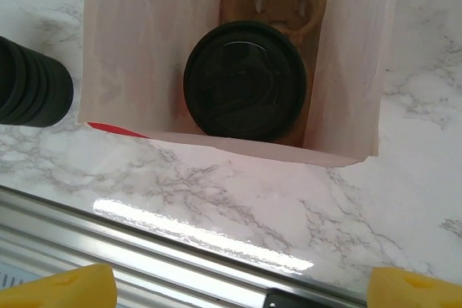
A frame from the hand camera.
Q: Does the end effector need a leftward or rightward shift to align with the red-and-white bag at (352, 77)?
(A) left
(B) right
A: (B)
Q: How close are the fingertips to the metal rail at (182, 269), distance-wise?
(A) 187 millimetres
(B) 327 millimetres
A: (B)
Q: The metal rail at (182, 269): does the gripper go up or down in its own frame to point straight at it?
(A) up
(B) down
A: (B)
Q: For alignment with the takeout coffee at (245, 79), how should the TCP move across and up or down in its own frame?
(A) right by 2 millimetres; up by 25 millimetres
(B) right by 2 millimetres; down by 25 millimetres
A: (A)
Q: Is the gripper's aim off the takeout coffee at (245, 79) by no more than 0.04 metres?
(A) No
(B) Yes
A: (B)
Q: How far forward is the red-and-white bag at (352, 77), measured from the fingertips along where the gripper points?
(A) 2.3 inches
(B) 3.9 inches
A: (B)
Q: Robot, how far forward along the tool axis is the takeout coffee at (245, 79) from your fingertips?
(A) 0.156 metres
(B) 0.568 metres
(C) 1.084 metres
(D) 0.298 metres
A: (A)
